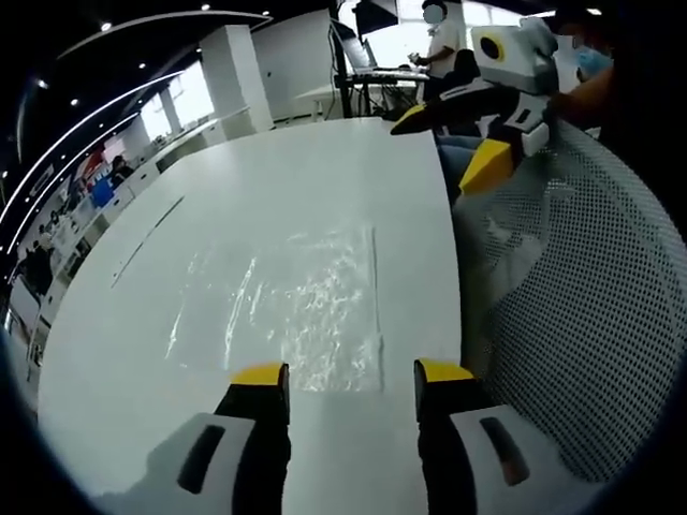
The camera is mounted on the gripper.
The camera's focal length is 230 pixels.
(1) What's the camera depth reading for the surface at (x=216, y=143) in metres? Answer in a sentence.
Solution: Measured from the camera, the surface at (x=216, y=143) is 2.296 metres away.
(2) depth of the surface at (x=275, y=275)
In metres, please. Answer in a sentence.
Solution: The surface at (x=275, y=275) lies at roughly 0.228 metres from the camera.
(3) what depth is the surface at (x=247, y=87) at
In metres, please. Answer in a sentence.
Solution: The surface at (x=247, y=87) lies at roughly 3.080 metres from the camera.
(4) Find the distance between the surface at (x=278, y=247) and the camera. In metres, please. Answer in a sentence.
Solution: The estimated depth of the surface at (x=278, y=247) from the camera is 0.257 metres.
(5) Give me the depth of the surface at (x=354, y=133). In metres, please. Answer in a sentence.
Solution: Looking through the camera, the surface at (x=354, y=133) is about 0.514 metres away.
(6) What's the distance from my viewpoint to the surface at (x=227, y=167) in metres? Answer in a sentence.
Solution: The range from the camera to the surface at (x=227, y=167) is 0.506 metres.
(7) Quick one: depth of the surface at (x=367, y=406) in metres? Answer in a sentence.
Solution: The surface at (x=367, y=406) has a depth from the camera of 0.134 metres.
